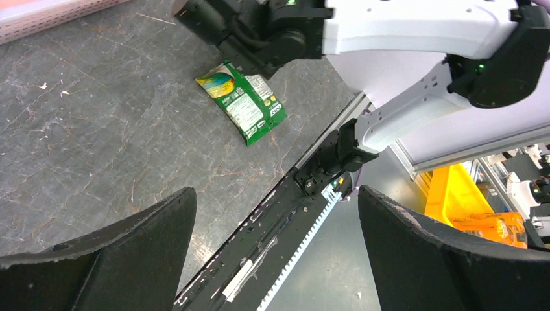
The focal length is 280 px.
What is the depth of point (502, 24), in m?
0.266
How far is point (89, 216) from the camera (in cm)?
37.8
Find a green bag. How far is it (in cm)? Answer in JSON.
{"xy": [241, 93], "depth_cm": 54.6}
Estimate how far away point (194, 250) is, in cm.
44.1
